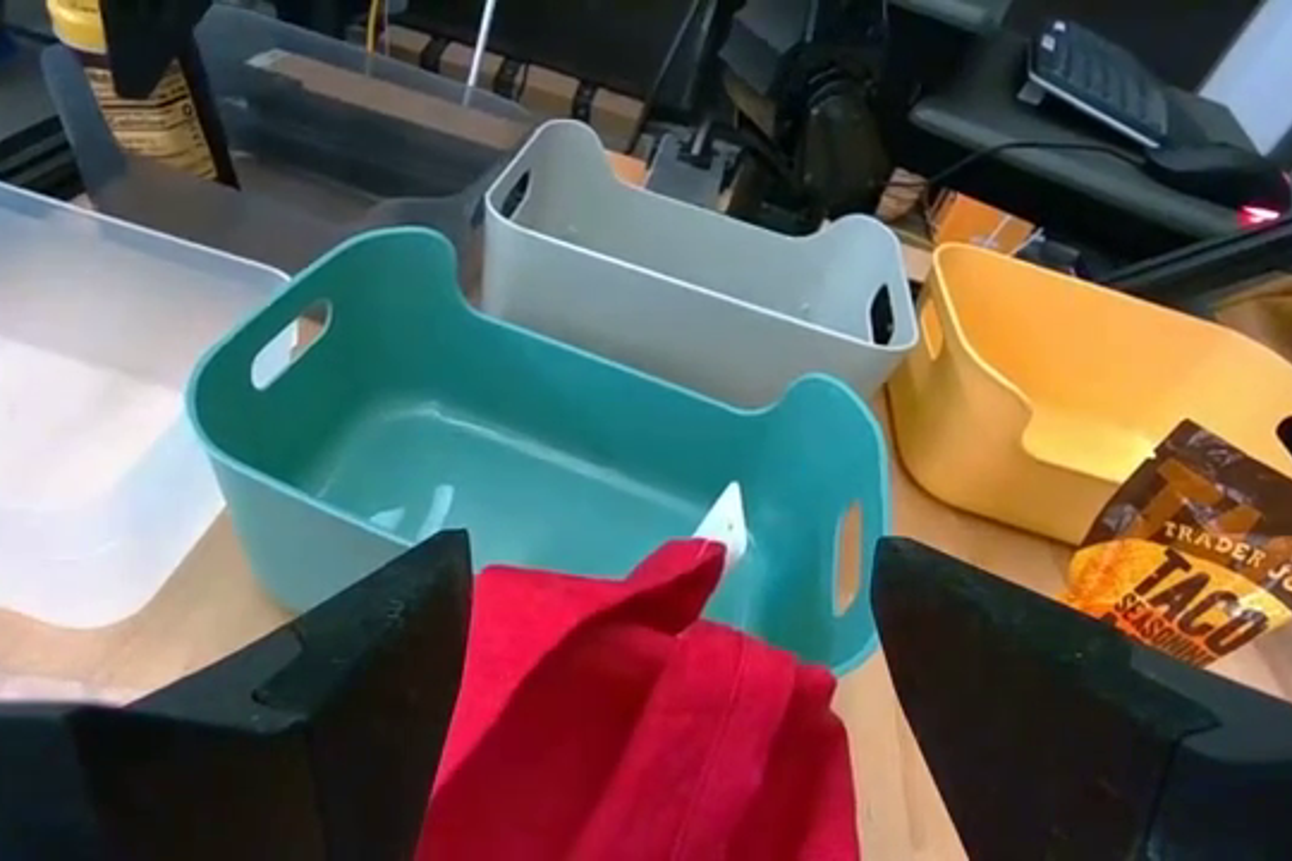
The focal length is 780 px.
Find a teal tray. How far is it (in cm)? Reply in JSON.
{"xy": [527, 455], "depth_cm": 33.1}
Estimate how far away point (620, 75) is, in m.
2.387
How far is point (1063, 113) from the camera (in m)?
0.740
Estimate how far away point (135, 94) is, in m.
0.320
